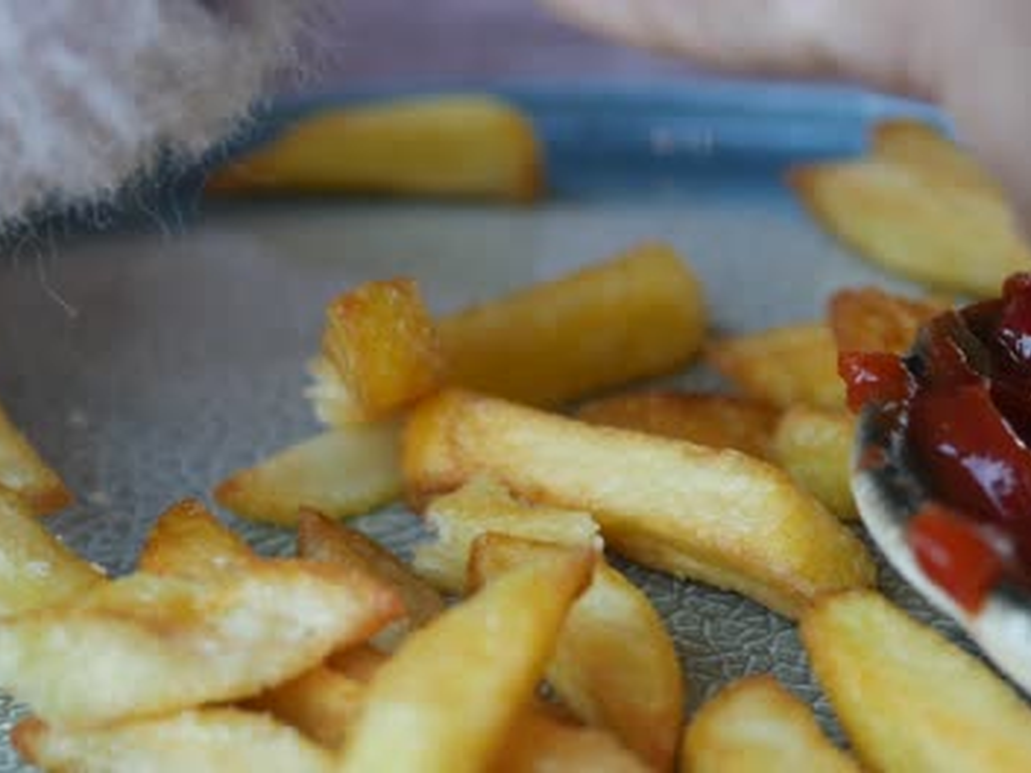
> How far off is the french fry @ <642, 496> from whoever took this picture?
37.3 cm
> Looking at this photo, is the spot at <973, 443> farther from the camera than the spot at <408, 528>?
No
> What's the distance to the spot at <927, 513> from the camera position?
32.5 cm
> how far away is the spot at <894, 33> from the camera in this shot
33.1 cm
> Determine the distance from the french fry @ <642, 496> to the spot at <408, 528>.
4.0 cm
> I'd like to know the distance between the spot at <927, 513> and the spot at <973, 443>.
1.4 cm
